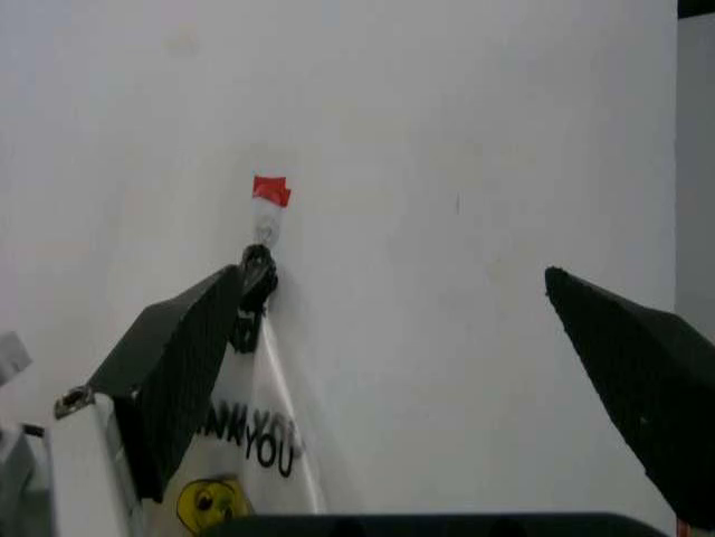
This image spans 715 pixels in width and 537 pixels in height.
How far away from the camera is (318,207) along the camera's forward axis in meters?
0.50

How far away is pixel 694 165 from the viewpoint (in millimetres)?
425

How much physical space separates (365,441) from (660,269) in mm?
377

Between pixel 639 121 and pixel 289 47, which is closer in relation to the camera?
pixel 639 121

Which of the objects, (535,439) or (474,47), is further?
(474,47)

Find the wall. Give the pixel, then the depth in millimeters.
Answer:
(469, 134), 475 millimeters

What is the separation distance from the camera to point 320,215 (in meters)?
0.50

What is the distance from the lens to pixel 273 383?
44.9 cm

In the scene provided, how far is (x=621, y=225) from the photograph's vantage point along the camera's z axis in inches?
16.78

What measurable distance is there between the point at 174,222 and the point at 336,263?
26.0 centimetres

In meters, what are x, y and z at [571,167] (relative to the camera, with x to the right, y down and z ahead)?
(0.270, -0.098, 0.446)

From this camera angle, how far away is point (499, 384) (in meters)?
0.43

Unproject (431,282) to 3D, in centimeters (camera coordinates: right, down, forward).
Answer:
(9.9, 0.9, 46.1)

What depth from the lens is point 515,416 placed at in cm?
42.2

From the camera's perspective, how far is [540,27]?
0.47 metres

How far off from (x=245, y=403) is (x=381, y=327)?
19.7cm

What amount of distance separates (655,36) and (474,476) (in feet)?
1.52
